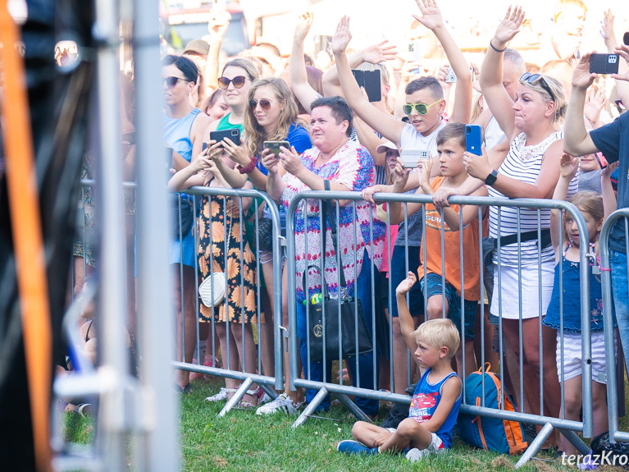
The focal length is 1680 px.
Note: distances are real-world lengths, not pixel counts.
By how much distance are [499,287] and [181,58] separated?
182 inches

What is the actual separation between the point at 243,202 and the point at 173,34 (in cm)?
1736

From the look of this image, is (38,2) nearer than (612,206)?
Yes

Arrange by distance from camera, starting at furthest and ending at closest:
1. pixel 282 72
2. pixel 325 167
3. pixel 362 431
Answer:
pixel 282 72, pixel 325 167, pixel 362 431

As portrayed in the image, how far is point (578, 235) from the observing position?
8.95 meters

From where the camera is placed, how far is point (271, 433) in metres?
9.79

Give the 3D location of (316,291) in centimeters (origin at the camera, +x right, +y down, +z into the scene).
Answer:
(2, 35, 1052)

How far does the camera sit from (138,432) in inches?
107

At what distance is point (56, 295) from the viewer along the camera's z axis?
272cm

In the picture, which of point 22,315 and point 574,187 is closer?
point 22,315

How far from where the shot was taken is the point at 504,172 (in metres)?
9.88

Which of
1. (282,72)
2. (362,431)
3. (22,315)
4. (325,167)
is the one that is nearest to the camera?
(22,315)

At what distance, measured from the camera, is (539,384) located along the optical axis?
31.0 feet

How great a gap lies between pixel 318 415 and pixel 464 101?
2255 millimetres

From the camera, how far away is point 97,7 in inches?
107

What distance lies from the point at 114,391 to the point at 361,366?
7960 millimetres

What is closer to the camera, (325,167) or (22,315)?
(22,315)

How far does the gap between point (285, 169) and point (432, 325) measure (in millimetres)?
2056

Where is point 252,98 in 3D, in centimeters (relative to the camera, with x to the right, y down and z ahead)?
(-42, -94, 1150)

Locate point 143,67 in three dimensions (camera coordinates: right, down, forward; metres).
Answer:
(-0.28, -0.28, 2.78)

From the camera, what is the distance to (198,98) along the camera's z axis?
14985mm

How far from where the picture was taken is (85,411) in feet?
16.4

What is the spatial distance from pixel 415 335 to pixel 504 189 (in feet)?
3.05
